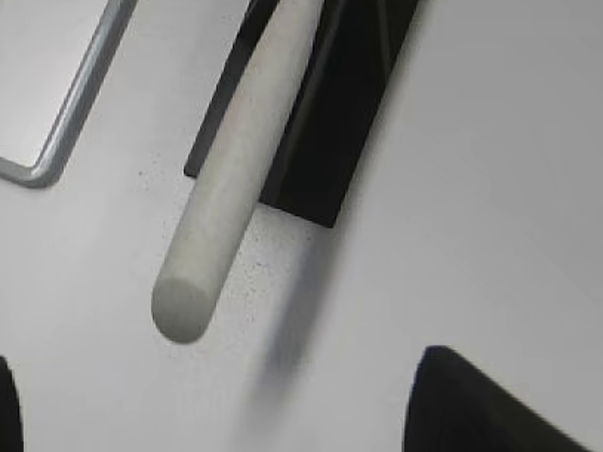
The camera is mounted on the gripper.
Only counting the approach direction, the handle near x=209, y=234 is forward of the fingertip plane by 0.09 meters.
